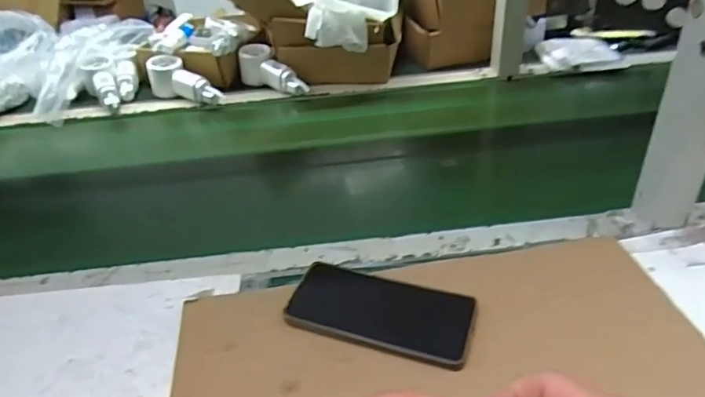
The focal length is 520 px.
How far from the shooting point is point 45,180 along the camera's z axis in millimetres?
1047

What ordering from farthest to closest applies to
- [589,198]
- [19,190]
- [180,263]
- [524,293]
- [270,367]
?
1. [589,198]
2. [19,190]
3. [180,263]
4. [524,293]
5. [270,367]

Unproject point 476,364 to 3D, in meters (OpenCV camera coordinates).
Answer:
(0.104, 0.139, 0.431)

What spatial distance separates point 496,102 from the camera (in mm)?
967

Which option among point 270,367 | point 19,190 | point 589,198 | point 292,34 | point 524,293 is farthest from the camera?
point 589,198

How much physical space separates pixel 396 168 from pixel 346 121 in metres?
0.217

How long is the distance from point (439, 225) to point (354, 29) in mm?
533

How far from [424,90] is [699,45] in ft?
1.715

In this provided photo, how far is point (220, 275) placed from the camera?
53.0 cm

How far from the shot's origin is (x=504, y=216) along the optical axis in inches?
47.66

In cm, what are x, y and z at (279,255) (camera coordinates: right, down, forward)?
(-7.8, 6.1, 55.5)

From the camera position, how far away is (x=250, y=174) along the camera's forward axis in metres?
1.097

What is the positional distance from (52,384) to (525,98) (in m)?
0.858

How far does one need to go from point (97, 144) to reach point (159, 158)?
0.112 metres

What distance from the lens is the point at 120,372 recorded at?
0.443 m

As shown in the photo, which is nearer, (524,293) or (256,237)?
(524,293)

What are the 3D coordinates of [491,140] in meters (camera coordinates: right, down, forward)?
(0.306, -0.128, 1.132)

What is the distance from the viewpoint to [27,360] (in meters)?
0.463

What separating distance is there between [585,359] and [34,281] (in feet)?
1.766

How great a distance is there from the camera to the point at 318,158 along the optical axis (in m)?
1.078

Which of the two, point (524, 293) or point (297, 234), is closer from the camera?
point (524, 293)

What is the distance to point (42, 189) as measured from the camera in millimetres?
1051

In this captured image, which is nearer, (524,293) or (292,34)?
(524,293)
